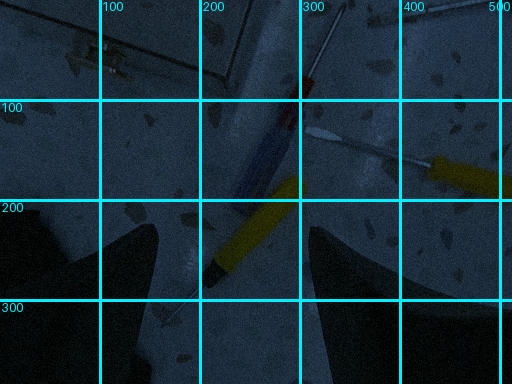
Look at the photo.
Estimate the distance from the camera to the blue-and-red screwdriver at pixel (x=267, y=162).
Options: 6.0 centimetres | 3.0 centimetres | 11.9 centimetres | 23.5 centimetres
23.5 centimetres
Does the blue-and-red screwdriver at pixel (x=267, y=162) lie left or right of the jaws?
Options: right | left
right
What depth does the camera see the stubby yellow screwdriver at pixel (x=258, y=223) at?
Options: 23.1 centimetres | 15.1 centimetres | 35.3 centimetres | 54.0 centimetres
23.1 centimetres
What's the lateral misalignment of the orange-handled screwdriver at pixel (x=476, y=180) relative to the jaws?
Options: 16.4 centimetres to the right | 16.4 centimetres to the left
16.4 centimetres to the right
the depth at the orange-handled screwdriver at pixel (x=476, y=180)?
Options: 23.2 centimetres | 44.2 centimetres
23.2 centimetres
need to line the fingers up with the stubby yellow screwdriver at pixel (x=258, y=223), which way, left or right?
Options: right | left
right
